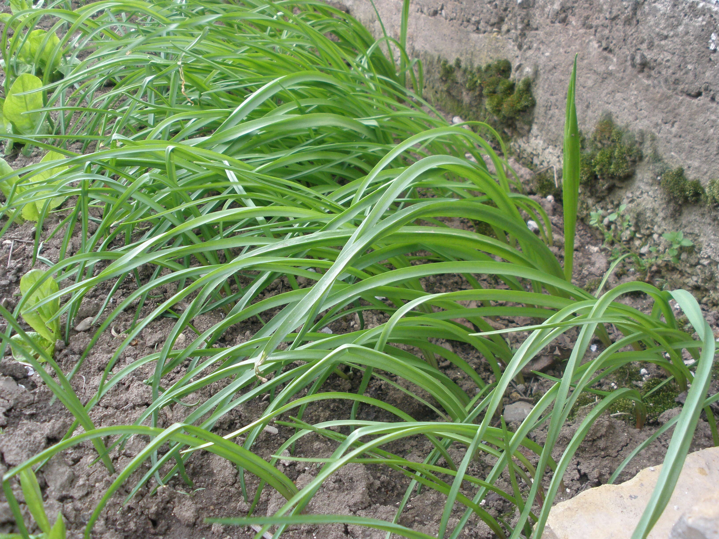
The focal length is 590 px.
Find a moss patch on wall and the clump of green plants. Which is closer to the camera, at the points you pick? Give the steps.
Moss patch on wall: pixel (480, 93), depth: about 82.9 cm
Clump of green plants: pixel (37, 316), depth: about 53.3 cm
Depths: 53.3 < 82.9
Closer to the camera: clump of green plants
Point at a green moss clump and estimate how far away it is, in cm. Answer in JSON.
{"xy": [608, 156], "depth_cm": 65.2}
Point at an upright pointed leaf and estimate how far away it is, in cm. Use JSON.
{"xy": [570, 173], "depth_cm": 53.3}
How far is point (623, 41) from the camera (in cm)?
60.9
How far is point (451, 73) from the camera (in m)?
0.875
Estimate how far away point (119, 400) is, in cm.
50.6
